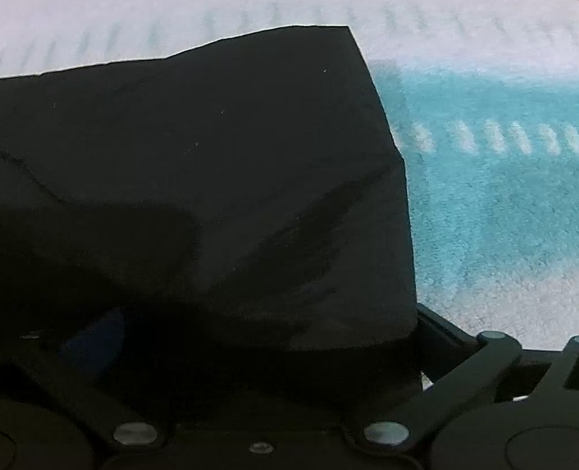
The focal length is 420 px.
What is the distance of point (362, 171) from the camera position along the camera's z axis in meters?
0.132

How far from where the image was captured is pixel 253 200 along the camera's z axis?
129 millimetres

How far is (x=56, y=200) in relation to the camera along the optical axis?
0.430 ft

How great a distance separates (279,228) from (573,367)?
0.290 ft

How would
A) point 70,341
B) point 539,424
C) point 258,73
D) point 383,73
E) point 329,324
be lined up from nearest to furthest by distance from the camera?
point 539,424
point 70,341
point 329,324
point 258,73
point 383,73

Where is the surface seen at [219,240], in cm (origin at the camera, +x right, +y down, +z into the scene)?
(-2.1, 0.2, 12.6)

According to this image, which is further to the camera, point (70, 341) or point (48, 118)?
point (48, 118)

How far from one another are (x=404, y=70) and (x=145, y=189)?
13.6 cm

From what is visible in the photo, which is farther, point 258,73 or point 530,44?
point 530,44

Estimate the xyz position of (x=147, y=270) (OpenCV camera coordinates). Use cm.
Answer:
(-4.3, 1.1, 12.5)

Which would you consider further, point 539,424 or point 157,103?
point 157,103

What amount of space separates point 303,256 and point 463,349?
5.3 centimetres

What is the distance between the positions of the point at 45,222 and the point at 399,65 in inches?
6.72

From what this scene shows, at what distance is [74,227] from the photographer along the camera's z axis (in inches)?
5.06

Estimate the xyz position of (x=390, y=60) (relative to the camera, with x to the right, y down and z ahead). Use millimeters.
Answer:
(51, -85, 193)

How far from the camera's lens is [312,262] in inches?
4.88

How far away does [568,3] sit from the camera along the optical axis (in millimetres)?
223

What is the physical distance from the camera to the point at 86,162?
0.136m

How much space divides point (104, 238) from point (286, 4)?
0.525ft

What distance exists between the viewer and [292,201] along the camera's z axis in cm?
12.9

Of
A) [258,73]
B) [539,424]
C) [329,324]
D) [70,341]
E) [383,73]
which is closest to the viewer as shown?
[539,424]

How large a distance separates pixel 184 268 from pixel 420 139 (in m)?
0.116

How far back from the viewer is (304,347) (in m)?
0.118
